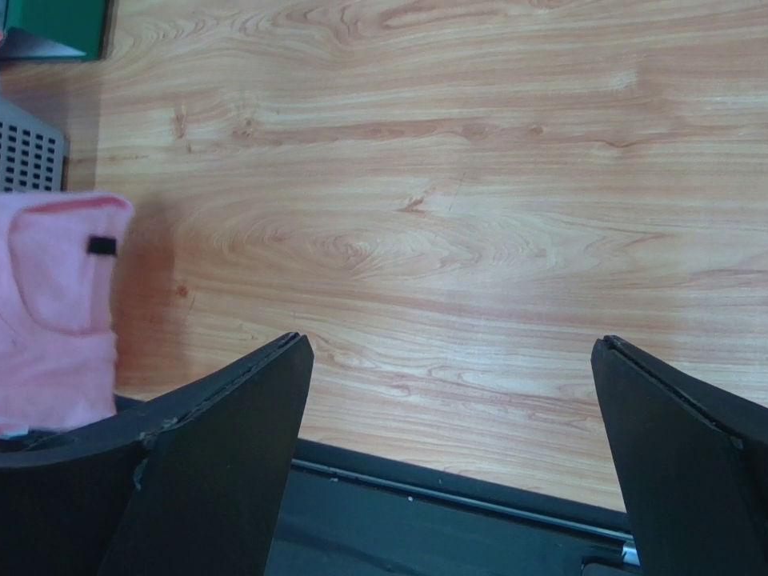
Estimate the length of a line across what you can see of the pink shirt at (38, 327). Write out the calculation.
Physical span ≈ 21.1 cm
Endpoints: (38, 193), (38, 427)
Span in pixels = 427 - 193 = 234 px
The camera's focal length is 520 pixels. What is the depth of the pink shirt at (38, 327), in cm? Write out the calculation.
Depth = focal length × physical span / span in pixels = 520 × 21.1 / 234 = 46.9 cm
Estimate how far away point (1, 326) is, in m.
0.435
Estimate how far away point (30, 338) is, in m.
0.444
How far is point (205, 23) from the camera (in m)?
0.507
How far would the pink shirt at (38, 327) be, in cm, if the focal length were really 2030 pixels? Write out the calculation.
Depth = focal length × physical span / span in pixels = 2030 × 21.1 / 234 = 183.0 cm
